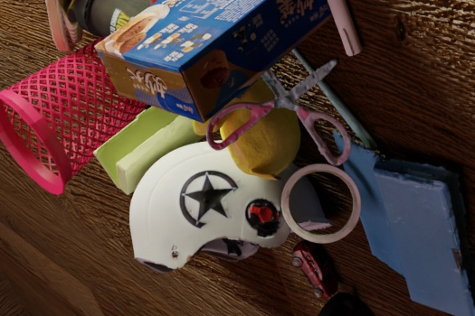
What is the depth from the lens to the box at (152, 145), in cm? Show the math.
Edge pixels: (113, 183), (193, 120)
Real size across the line of sight ≈ 14.2 cm
Size in pixels = sqrt((193 - 113)^2 + (183 - 120)^2) = 102 px
Focal length ≈ 830 px
Depth = focal length * real size / size in pixels = 830 * 14.2 / 102 = 115.5 cm
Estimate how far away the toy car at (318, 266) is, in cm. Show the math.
Edge pixels: (298, 242), (335, 294)
Real size across the line of sight ≈ 9.3 cm
Size in pixels = sqrt((335 - 298)^2 + (294 - 242)^2) = 64 px
Depth = focal length * real size / size in pixels = 830 * 9.3 / 64 = 120.6 cm
